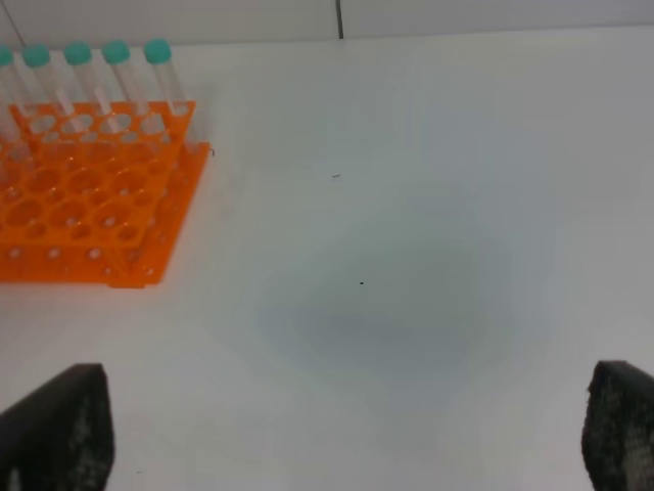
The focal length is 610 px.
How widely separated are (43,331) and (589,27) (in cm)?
61.5

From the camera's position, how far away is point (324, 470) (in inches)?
14.85

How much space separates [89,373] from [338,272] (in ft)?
1.221

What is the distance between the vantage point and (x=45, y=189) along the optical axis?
51.3cm

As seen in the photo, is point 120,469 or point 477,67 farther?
point 477,67

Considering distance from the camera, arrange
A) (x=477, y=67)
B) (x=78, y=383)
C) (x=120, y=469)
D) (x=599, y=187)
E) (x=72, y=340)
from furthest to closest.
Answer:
(x=477, y=67) → (x=599, y=187) → (x=72, y=340) → (x=120, y=469) → (x=78, y=383)

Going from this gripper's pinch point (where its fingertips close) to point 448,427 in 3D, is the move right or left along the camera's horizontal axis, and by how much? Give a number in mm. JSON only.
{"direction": "right", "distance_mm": 72}

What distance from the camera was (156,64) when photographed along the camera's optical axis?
50.9 centimetres

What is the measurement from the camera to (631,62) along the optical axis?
0.620 meters

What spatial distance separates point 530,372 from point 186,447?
0.748ft

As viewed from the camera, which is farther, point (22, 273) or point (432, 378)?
point (22, 273)

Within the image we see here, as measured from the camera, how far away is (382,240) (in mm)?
496

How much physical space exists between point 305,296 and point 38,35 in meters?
0.527

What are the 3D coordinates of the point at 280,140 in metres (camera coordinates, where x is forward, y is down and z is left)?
(0.595, -0.105, 0.043)

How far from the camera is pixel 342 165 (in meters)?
0.562

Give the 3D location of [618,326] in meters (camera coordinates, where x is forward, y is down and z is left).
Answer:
(0.423, 0.052, -0.200)

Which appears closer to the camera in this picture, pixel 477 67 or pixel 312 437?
pixel 312 437

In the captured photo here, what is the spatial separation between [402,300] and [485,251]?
80mm

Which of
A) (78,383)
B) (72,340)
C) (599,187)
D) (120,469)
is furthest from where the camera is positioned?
(599,187)

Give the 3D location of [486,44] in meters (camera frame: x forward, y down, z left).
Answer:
(0.669, -0.221, -0.175)

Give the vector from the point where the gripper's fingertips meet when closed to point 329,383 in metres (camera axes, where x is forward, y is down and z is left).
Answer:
(0.296, 0.059, 0.001)

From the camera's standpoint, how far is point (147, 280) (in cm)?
48.8

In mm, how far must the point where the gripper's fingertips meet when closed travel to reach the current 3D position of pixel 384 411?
290

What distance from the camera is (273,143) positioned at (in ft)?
1.949

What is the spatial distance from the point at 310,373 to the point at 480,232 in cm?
18.0

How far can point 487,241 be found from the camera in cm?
48.4

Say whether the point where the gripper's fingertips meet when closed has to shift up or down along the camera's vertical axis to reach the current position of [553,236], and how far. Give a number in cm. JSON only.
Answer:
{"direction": "up", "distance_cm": 4.1}
